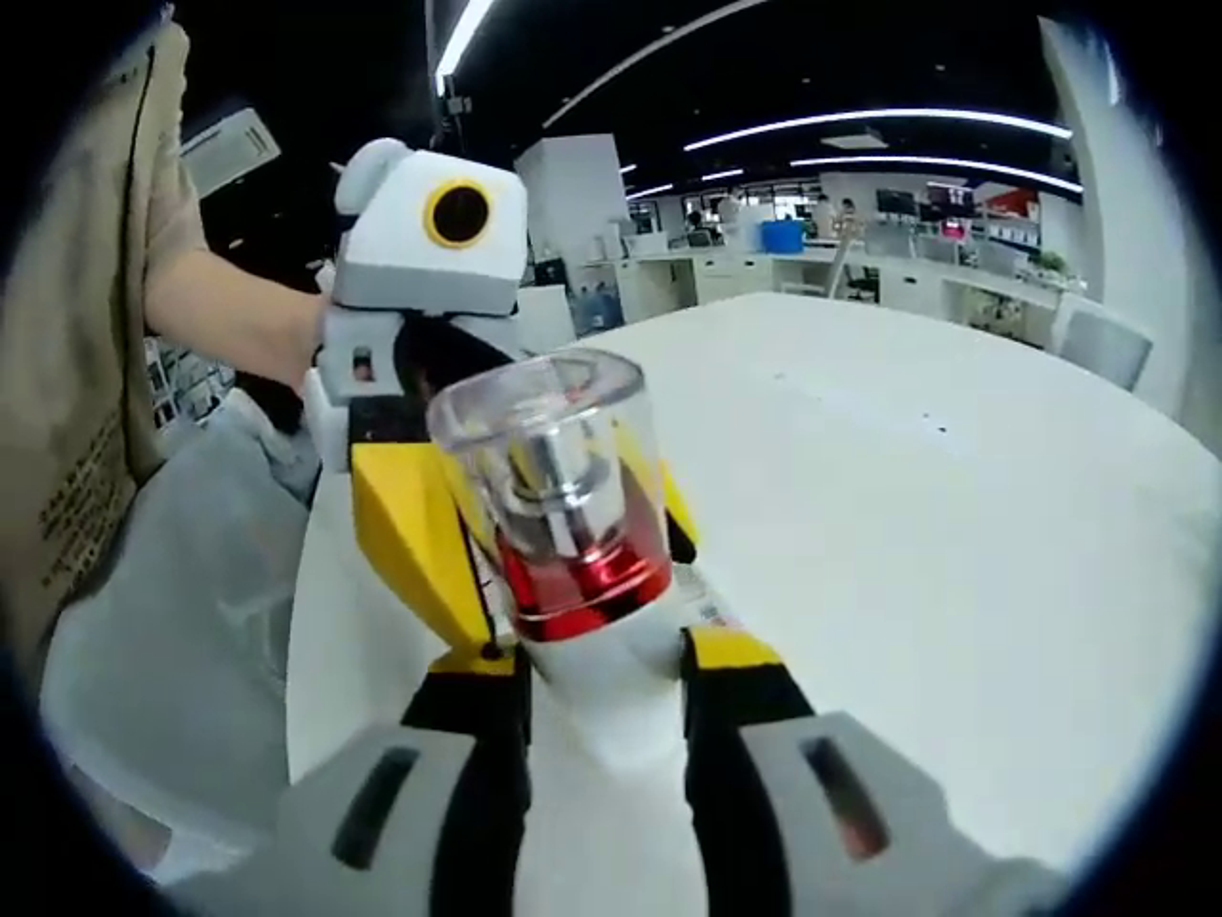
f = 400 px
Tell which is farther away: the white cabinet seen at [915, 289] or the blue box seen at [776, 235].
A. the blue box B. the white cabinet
A. the blue box

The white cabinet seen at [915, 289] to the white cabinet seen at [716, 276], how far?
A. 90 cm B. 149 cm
B. 149 cm

